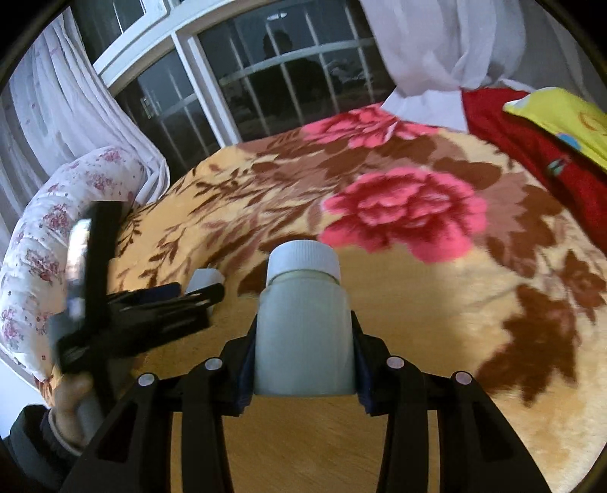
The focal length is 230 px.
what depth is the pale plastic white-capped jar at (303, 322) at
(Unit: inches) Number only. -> 3.5
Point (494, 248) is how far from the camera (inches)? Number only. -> 7.0
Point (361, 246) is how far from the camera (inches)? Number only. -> 9.1
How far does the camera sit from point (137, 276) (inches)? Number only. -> 12.3
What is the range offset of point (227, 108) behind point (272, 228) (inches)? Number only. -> 7.0
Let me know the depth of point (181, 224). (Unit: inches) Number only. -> 15.1
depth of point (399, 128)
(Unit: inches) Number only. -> 14.6
